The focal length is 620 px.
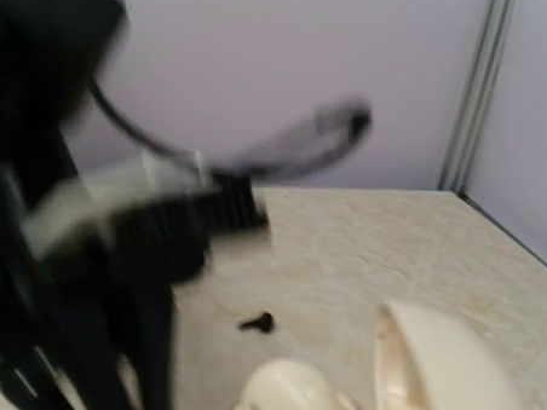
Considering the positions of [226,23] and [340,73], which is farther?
[340,73]

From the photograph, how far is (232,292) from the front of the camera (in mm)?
581

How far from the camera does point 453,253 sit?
741mm

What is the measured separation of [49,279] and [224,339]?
0.31 metres

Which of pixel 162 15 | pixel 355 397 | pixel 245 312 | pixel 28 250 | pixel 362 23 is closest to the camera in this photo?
pixel 28 250

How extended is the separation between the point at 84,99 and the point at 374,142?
0.70 m

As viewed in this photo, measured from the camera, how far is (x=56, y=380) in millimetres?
241

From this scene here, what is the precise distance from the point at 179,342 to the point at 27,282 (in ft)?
0.97

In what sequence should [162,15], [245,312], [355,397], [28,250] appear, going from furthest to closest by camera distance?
[162,15] > [245,312] > [355,397] > [28,250]

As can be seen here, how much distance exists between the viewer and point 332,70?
2.777ft

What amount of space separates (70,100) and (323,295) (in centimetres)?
39.5

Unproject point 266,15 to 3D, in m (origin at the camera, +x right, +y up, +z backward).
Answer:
(-0.009, 0.245, -0.780)

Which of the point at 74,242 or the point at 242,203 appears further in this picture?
the point at 74,242

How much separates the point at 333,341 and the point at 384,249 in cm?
20.9

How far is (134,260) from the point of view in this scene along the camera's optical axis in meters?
0.23

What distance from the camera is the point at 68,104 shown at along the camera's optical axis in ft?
0.85

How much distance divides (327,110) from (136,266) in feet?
2.18

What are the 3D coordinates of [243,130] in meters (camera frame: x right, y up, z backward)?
(-0.040, 0.102, -0.841)

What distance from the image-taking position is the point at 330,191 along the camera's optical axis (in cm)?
85.9

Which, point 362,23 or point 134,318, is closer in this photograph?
point 134,318

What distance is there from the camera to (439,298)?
635mm

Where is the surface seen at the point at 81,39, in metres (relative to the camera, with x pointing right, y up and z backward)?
(-0.076, 0.066, -0.234)

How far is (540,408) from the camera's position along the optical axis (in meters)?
0.49
